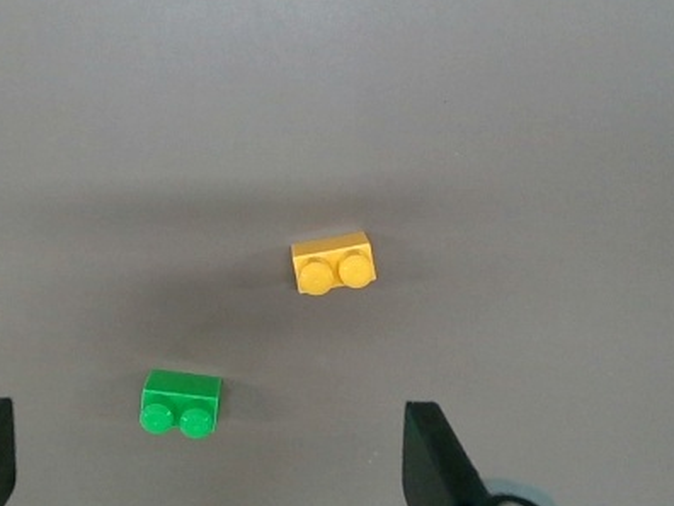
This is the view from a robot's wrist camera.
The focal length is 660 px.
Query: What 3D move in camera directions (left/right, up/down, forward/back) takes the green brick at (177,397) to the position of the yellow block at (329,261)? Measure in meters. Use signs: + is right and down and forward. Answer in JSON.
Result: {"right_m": 0.120, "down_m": -0.116, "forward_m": -0.028}
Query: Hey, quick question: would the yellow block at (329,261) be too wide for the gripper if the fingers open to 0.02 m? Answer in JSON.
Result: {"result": true}
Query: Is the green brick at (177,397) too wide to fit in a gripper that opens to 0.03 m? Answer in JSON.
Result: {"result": true}
